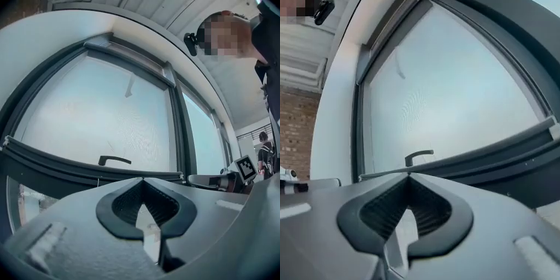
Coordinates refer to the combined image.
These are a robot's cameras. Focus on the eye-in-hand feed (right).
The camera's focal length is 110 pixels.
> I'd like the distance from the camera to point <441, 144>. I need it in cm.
approx. 34.1cm
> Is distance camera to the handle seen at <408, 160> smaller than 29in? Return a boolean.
true
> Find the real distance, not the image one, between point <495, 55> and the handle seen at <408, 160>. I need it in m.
approx. 0.413m
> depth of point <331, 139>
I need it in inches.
approx. 23.1in
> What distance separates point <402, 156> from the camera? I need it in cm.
approx. 46.6cm
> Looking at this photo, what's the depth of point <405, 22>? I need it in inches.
approx. 15.5in
